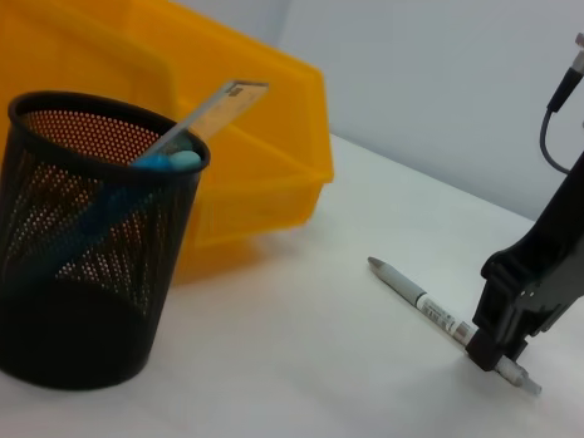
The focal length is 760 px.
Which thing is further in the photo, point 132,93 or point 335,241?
point 335,241

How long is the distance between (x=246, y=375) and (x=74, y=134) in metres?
0.140

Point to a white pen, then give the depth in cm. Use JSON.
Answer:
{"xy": [430, 310], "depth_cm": 50.2}

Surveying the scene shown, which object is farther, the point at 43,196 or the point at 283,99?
the point at 283,99

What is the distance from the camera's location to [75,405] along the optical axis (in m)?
0.313

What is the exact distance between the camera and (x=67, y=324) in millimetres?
309

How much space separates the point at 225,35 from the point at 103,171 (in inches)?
10.80

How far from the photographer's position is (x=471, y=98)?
0.808m

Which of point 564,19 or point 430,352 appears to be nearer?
point 430,352

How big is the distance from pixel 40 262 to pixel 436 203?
503 mm

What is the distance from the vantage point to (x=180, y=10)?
555 mm

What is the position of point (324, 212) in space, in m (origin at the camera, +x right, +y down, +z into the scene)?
(0.027, -0.005, 0.622)

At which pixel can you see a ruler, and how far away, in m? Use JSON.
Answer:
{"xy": [211, 113], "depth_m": 0.291}

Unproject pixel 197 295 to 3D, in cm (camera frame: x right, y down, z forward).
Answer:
(-5.3, 4.3, 42.9)

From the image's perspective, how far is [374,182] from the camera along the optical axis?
0.745 metres

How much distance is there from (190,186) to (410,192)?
0.467m

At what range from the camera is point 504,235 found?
0.715 meters

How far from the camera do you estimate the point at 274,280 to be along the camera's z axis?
478 millimetres

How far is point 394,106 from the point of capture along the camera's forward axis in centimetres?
84.0
